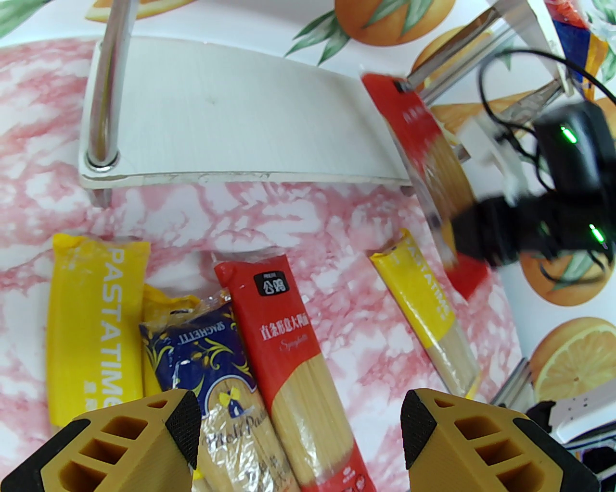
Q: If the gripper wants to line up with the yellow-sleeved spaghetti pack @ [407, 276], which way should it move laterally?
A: Right
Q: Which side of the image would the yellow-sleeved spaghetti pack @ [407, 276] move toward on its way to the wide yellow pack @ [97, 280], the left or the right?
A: Left
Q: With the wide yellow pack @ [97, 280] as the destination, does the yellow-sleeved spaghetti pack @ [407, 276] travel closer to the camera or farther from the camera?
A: Closer
